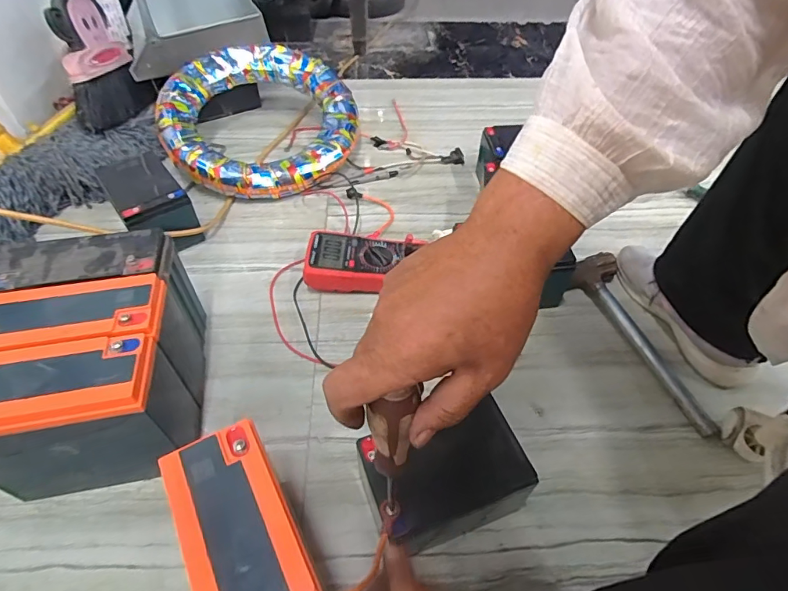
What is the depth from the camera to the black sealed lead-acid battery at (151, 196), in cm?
77.6
